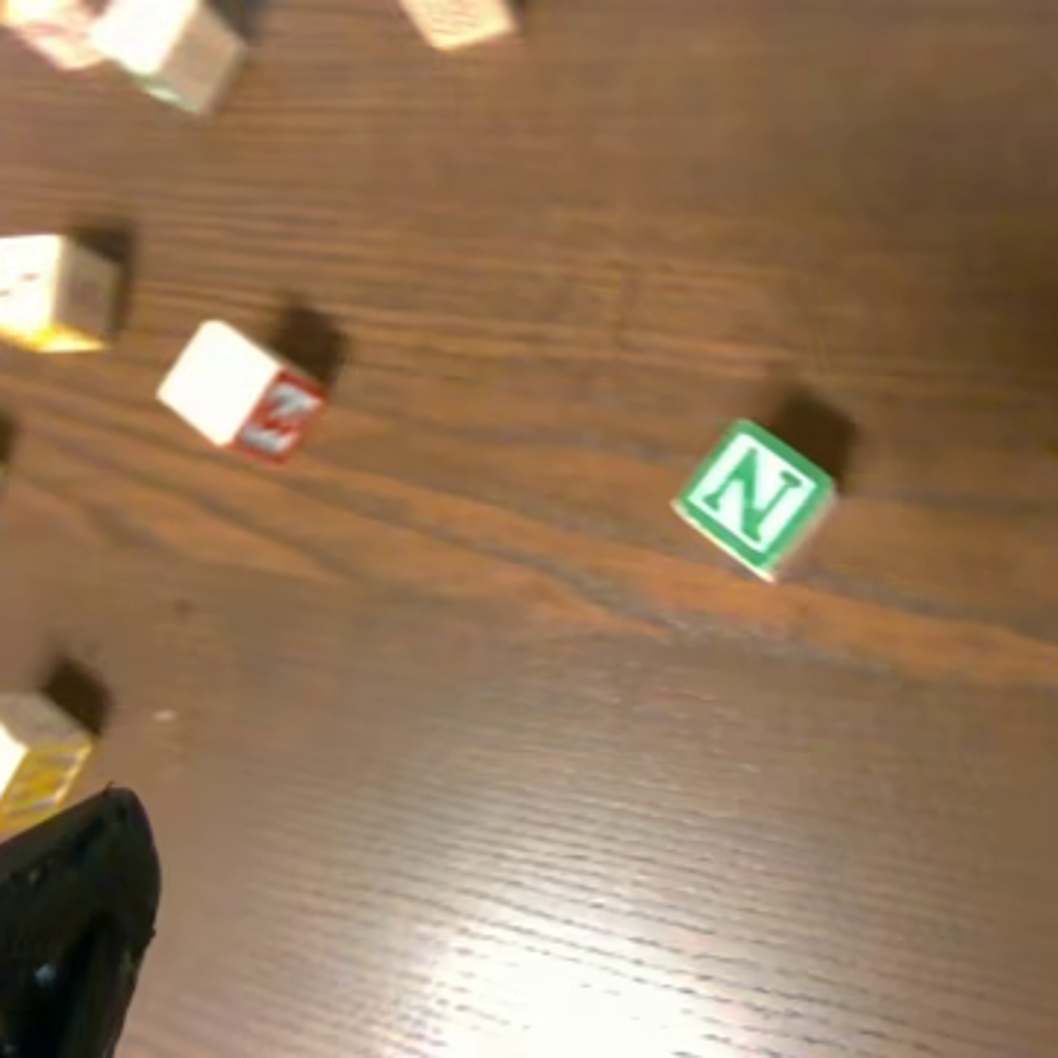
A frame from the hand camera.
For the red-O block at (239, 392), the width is 4.2 cm.
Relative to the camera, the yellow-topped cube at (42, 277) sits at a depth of 30.9 cm.
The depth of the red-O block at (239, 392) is 28.3 cm.
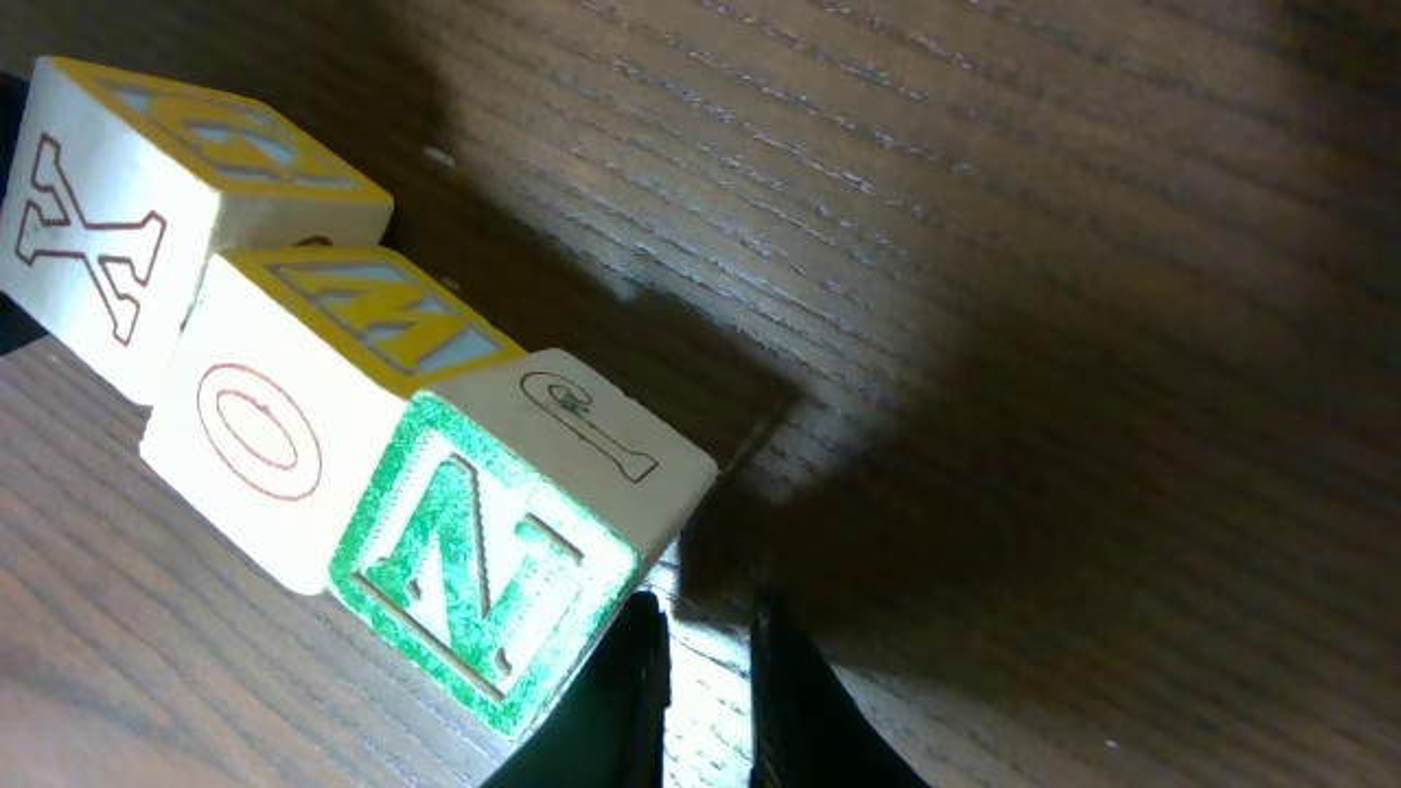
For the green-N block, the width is 2.9 cm.
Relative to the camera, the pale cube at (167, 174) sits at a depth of 7.8 cm.
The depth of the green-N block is 7.3 cm.
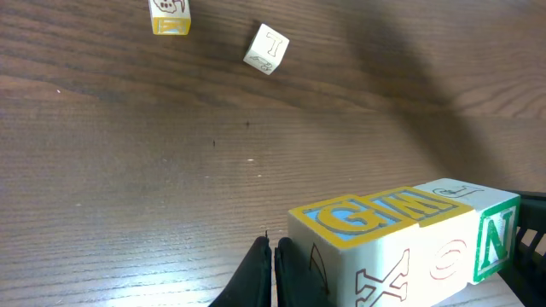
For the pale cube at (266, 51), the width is 3.2 cm.
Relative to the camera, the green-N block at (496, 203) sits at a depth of 10.0 cm.
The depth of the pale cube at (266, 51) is 25.3 cm.
